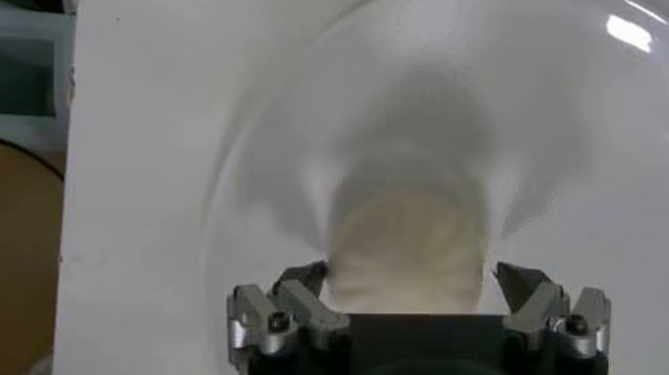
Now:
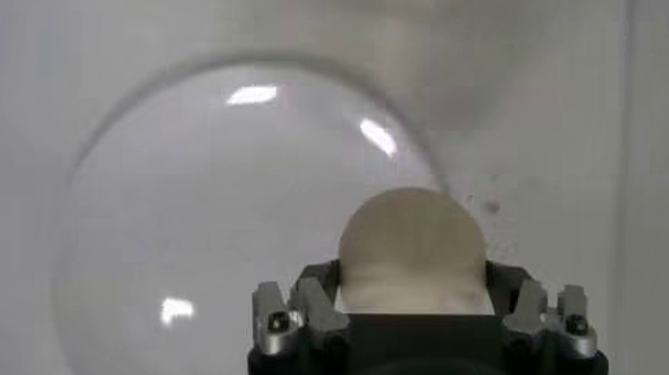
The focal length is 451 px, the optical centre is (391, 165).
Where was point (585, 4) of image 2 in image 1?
out of view
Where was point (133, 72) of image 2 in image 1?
[281, 19]
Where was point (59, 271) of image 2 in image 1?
[214, 317]
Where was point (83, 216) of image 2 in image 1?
[237, 238]
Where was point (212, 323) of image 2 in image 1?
out of view
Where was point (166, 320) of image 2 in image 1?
out of view
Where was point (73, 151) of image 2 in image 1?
[212, 143]
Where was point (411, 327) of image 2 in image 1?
on the gripper
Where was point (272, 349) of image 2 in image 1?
on the gripper
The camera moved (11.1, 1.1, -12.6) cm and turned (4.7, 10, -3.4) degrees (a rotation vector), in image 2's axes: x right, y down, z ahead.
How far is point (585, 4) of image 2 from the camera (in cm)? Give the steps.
In image 1: out of view, so can't triangulate
Estimated depth ≈ 47.3 cm
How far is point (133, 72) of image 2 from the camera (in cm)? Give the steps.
In image 1: (281, 19)
Lens distortion: small
Without the rotation = (281, 19) rotated by (-4.7, -10, 3.4) degrees = (205, 43)
Disparity in x = 205 - 133 = 72 px
Pixels from centre = 205 - 391 = -186 px
Depth = (focal length × move right - pixels from centre × move ahead) / disparity = (451 × 11.1 - (-186) × (-12.6)) / 72 = (5006.1 - 2343.6) / 72 = 2662.5 / 72 = 37.0 cm
